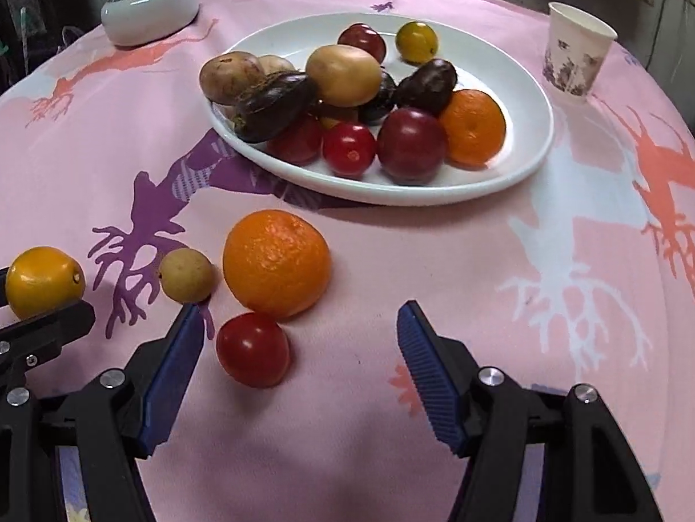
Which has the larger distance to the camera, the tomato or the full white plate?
The full white plate
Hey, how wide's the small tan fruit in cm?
Around 2.7cm
